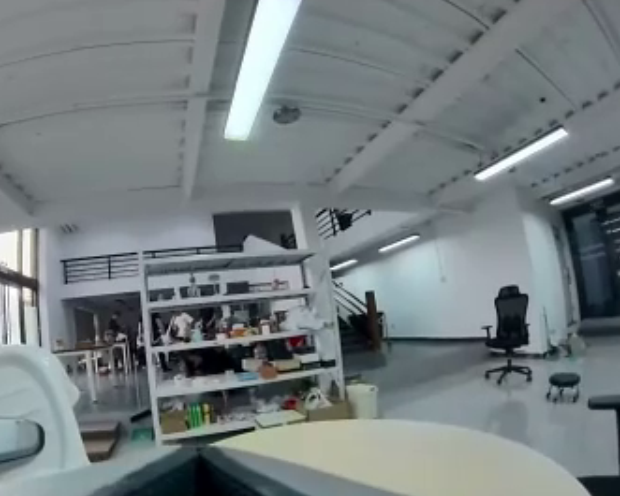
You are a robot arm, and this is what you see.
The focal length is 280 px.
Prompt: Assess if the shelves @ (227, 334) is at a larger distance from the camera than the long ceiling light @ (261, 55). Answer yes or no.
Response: Yes.

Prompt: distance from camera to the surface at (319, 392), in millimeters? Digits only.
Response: 2640

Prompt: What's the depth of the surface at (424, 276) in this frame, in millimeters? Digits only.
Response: 6065

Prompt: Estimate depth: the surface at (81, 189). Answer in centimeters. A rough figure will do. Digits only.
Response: 251

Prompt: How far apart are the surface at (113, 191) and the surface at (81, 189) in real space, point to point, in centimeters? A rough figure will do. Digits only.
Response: 38

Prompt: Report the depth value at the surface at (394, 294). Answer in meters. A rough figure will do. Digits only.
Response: 6.38

